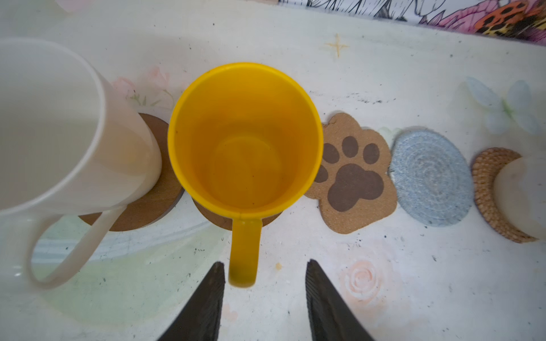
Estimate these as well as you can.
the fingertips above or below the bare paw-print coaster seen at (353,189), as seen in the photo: Below.
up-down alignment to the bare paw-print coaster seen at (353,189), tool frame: Down 29 mm.
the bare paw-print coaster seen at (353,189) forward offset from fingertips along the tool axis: 113 mm.
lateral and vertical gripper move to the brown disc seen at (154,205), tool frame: Left 103 mm, down 25 mm.
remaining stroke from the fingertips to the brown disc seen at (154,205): 85 mm.
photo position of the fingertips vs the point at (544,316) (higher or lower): Higher.
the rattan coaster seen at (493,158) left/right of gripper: Right.
